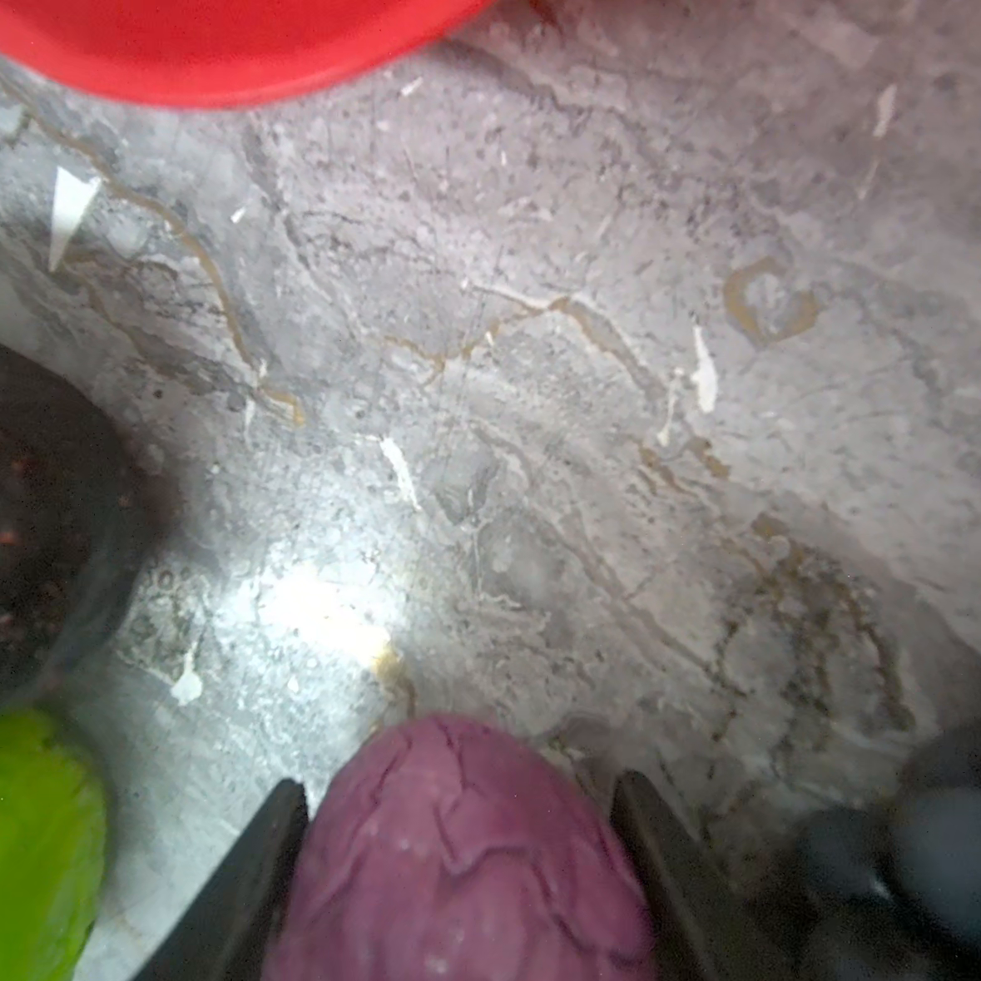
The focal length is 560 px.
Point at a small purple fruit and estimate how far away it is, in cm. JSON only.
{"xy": [464, 889], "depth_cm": 6.7}
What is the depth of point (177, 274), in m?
0.110
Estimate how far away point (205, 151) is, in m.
0.106
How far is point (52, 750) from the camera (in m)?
0.114
